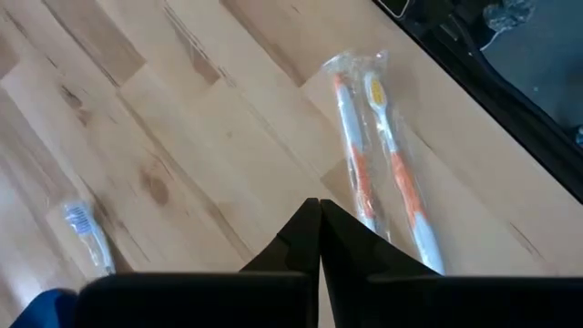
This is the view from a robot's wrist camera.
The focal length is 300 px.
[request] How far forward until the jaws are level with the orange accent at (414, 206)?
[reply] 11.1 cm
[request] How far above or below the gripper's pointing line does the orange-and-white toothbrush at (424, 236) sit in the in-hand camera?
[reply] 7.3 cm down
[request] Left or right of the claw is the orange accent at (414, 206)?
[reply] Right
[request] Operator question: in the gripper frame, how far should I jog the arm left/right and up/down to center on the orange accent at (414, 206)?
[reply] 8.5 cm right, 5.3 cm down
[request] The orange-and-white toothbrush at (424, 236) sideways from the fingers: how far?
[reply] 9.0 cm right
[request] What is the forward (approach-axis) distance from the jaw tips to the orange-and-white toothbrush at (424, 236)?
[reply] 9.9 cm
